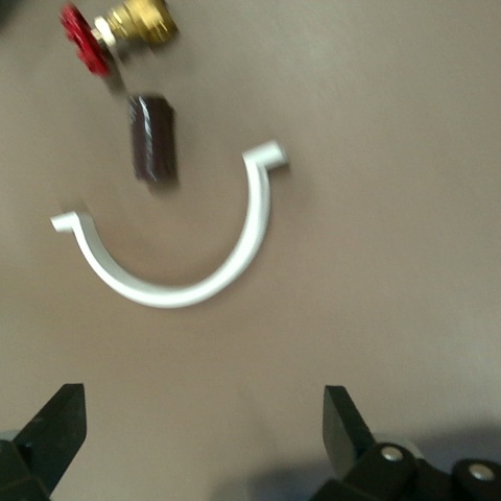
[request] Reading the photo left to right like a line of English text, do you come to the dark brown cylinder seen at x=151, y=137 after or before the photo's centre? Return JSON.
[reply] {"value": "before"}
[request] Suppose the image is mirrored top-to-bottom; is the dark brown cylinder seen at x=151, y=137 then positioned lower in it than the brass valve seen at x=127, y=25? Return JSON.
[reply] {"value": "no"}
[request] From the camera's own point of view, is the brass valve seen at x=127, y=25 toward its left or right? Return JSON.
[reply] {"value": "left"}
